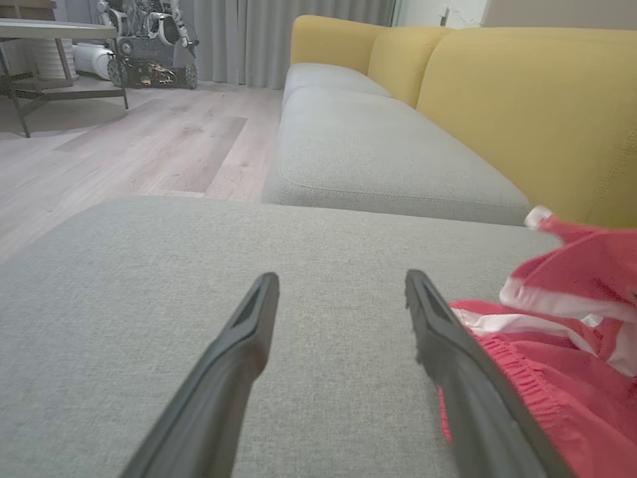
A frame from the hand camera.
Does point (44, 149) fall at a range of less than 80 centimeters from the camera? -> No
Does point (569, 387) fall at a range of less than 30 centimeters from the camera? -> Yes
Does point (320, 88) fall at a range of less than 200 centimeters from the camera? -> Yes
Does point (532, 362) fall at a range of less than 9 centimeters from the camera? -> No
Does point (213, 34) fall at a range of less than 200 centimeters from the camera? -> No
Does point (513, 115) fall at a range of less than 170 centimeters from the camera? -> Yes
